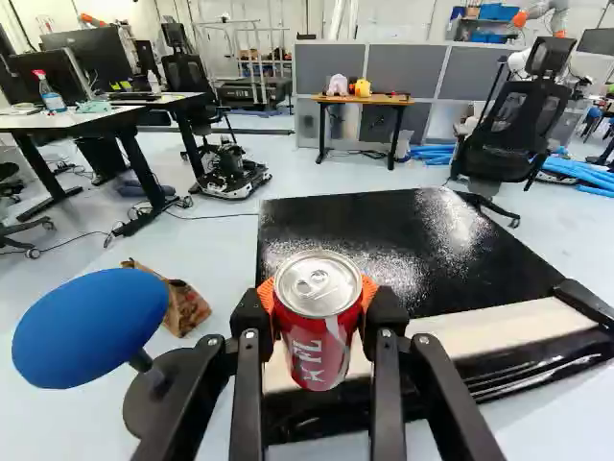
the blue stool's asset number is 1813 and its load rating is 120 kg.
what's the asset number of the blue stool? the blue stool's asset number is 1813.
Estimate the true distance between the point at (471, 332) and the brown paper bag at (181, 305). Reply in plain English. Going straight from the point at (471, 332) to the brown paper bag at (181, 305) covers 1.073 metres.
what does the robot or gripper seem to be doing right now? it seems to be holding a drink can between its fingers, maybe to move it somewhere.
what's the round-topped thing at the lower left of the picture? it's a stool with a blue seat.
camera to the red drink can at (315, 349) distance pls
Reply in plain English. Seen from the camera, the red drink can at (315, 349) lies at a depth of 0.143 metres.
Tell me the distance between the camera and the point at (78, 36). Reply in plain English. The camera sees the point at (78, 36) at a depth of 1.337 metres.
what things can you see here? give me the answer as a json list ["drink can", "gripper", "blue stool", "brown paper bag", "glossy black surface", "office chairs", "desks", "monitors", "spray bottle", "small wooden table", "grey partitions", "blue tubes"]
